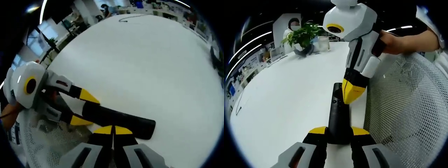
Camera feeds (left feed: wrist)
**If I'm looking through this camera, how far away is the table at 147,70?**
~0.169 m

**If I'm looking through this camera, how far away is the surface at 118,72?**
~0.193 m

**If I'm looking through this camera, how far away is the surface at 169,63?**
~0.155 m

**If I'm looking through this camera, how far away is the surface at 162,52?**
~0.177 m

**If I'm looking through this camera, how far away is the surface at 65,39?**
~1.392 m

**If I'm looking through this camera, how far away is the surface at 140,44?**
~0.216 m

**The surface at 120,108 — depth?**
~0.152 m

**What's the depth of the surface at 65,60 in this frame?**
~0.356 m

